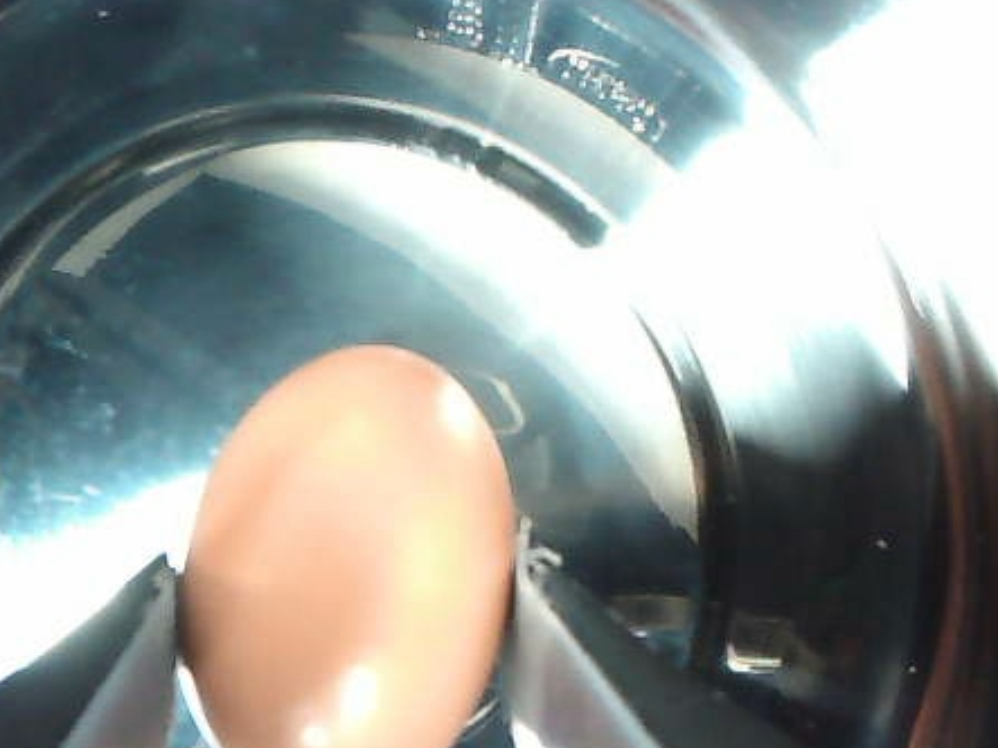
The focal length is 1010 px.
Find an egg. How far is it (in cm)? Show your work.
Position in the image: (352, 544)
Opposite edges: (192, 542), (505, 617)
Span in pixels = √((505 − 192)² + (617 − 542)²) = 322 px
Physical span ≈ 3.8 cm
Distance from the camera = focal length × physical span ÷ span in pixels = 1010 × 3.8 ÷ 322 = 11.9 cm
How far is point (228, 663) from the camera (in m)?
0.114
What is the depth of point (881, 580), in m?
0.143
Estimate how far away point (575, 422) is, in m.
0.175
